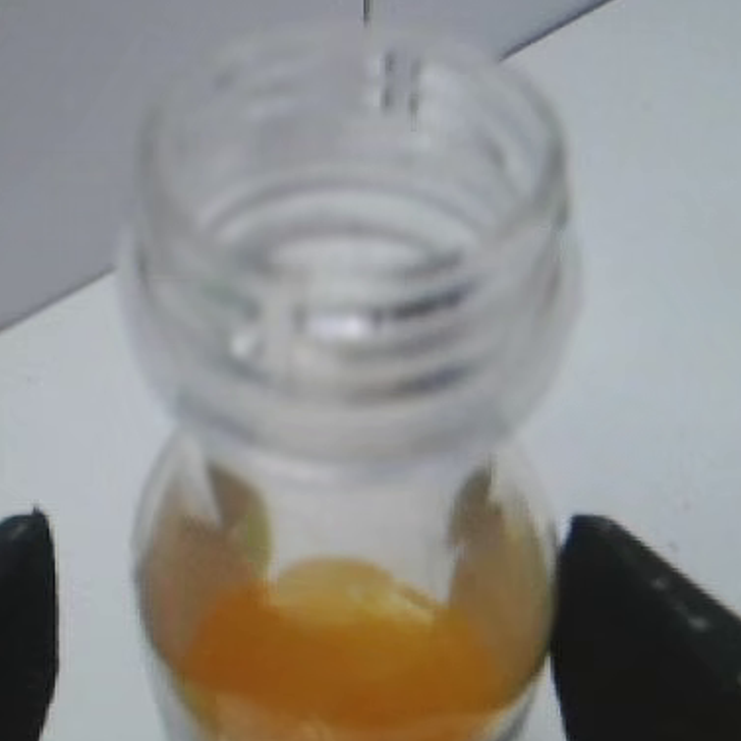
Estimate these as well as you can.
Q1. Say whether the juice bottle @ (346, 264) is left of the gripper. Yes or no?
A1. No

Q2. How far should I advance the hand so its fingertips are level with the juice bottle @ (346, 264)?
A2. 204 mm or so.

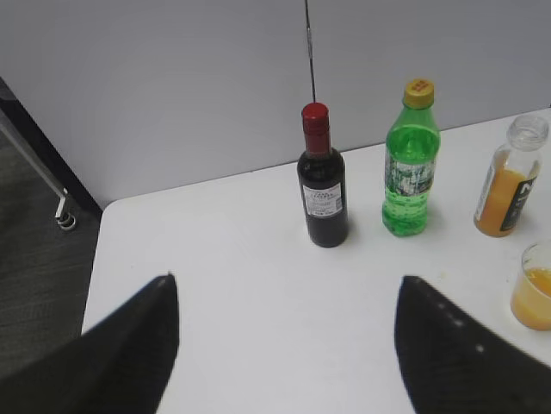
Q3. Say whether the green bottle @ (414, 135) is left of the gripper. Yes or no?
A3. No

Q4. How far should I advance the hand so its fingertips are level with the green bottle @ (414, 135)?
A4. 364 mm or so.

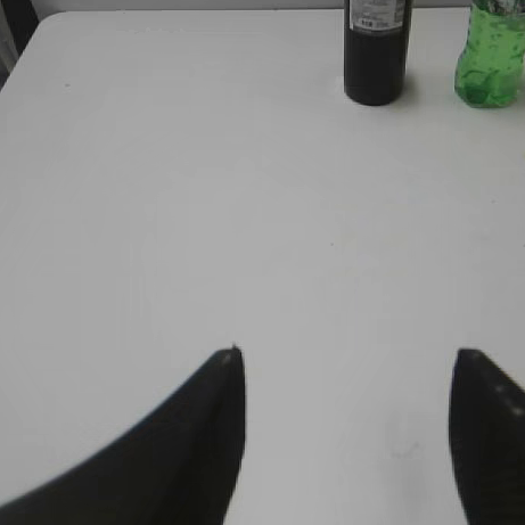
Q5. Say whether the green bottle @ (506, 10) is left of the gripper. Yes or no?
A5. No

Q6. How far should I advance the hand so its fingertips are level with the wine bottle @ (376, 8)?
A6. 398 mm or so.

